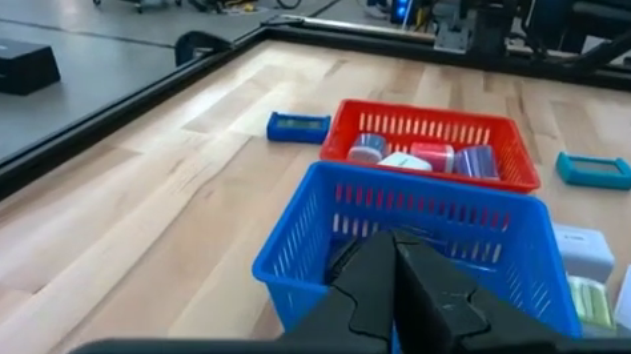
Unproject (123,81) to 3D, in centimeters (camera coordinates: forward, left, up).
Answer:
(265.1, 113.6, 56.7)

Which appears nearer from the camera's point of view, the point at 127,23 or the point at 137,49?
the point at 137,49

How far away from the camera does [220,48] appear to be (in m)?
0.616

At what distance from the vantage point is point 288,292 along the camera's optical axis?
0.680 ft

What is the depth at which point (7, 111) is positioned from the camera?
2283 mm

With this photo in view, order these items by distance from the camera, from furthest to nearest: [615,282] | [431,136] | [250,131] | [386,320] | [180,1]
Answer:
[180,1] → [250,131] → [431,136] → [615,282] → [386,320]

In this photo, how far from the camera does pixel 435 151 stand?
1.185 ft

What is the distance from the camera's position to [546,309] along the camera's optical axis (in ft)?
0.693

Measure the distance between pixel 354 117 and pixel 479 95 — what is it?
0.846 ft

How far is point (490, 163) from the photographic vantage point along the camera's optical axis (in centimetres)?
33.3

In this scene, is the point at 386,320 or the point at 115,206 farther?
the point at 115,206

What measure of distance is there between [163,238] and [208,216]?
3.7 cm

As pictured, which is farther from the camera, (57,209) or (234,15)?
(234,15)

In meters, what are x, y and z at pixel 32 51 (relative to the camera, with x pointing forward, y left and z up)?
(2.497, 1.557, 0.697)

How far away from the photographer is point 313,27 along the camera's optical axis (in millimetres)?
745

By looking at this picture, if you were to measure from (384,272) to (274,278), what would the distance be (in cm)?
13.4

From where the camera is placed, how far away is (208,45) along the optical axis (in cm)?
61.6

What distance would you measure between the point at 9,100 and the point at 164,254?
8.570 feet

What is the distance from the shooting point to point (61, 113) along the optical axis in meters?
2.270

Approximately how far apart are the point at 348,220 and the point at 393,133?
11.9cm

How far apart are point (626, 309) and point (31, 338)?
0.338 metres

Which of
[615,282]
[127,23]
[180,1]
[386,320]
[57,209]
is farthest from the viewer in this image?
[180,1]

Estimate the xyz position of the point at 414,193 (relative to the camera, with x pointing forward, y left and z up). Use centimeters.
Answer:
(28.3, -6.6, -1.1)
